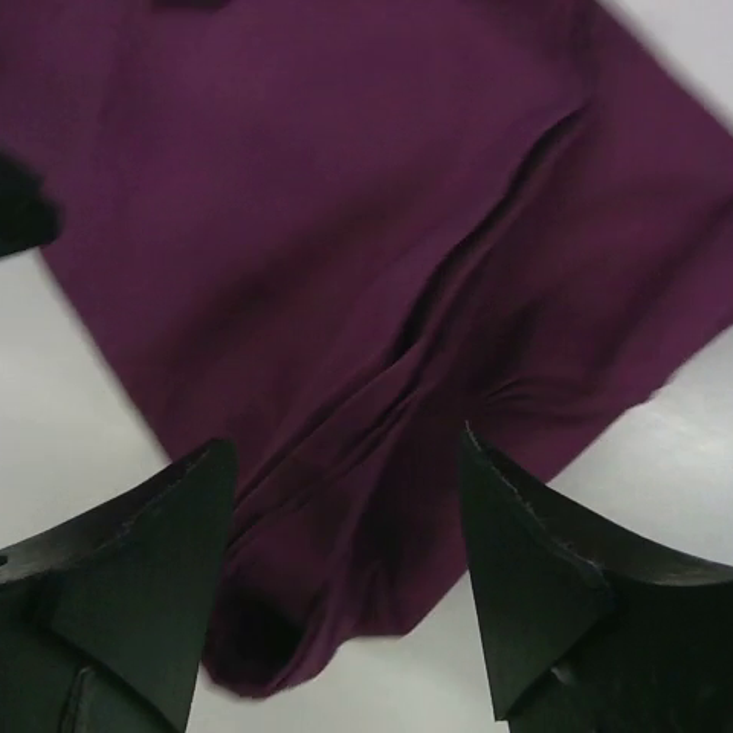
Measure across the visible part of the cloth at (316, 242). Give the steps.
Real span ≈ 26.9 cm
Endpoints: (98, 344), (670, 78)
Apparent span = sqrt((670 - 98)^2 + (344 - 78)^2) = 631 px
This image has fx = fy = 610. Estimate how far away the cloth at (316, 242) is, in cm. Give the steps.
Depth = focal length * real span / apparent span = 610 * 26.9 / 631 = 26.0 cm
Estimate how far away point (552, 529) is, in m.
0.09
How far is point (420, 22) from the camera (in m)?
0.24
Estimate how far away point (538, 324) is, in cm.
23.4
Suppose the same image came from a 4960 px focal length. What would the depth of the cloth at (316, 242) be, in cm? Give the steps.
Depth = focal length * real span / apparent span = 4960 * 26.9 / 631 = 211.4 cm
